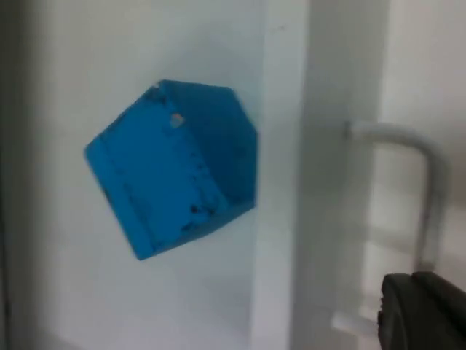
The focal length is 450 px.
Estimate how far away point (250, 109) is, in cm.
20.7
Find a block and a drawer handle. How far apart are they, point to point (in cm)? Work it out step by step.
Block: at (175, 166), depth ≈ 15.8 cm
Drawer handle: at (435, 191), depth ≈ 15.8 cm
Offset across the image ≈ 9.1 cm
Depth offset = 15.8 - 15.8 = 0.0 cm
Total distance = sqrt(offset across the image^2 + depth offset^2) = sqrt(9.1^2 + 0.0^2) = 9.1 cm
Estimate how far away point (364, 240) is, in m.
0.176
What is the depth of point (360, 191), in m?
0.170
